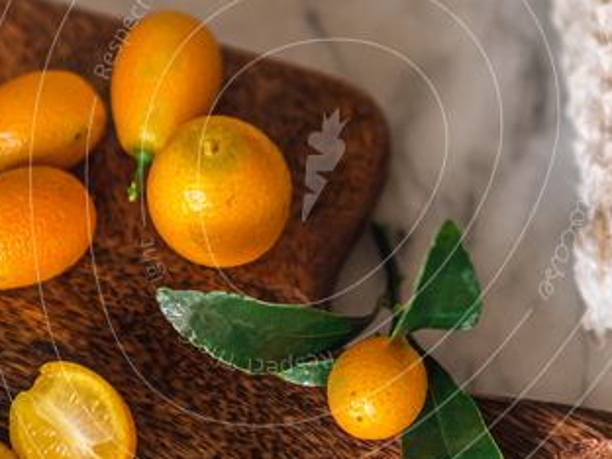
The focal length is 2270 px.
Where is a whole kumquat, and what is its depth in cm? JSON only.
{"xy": [161, 83], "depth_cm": 49.7}
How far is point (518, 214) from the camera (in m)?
0.52
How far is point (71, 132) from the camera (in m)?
0.51
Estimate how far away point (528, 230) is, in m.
0.52
